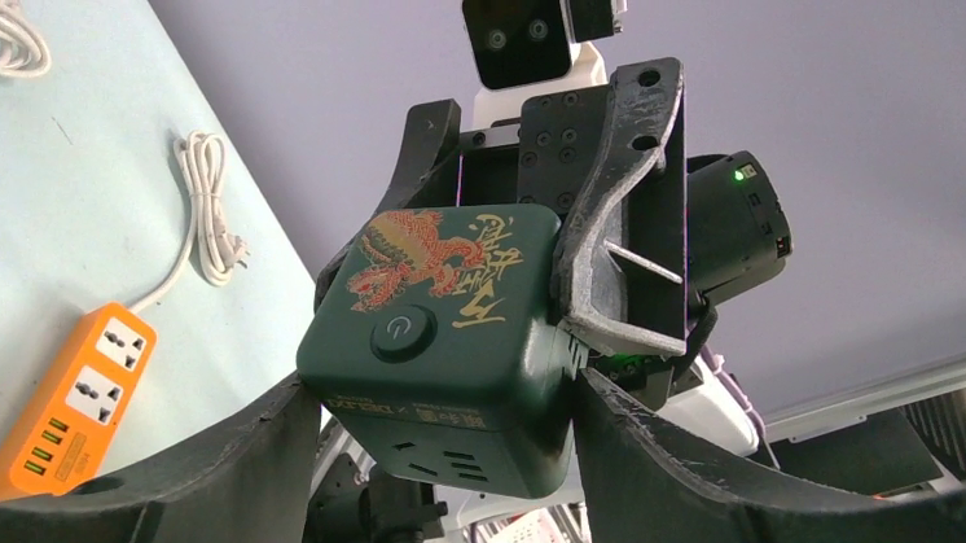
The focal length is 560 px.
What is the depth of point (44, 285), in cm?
42.2
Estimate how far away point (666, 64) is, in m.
0.19
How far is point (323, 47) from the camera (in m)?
0.71
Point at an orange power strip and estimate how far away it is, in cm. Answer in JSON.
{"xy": [53, 447], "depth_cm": 35.1}
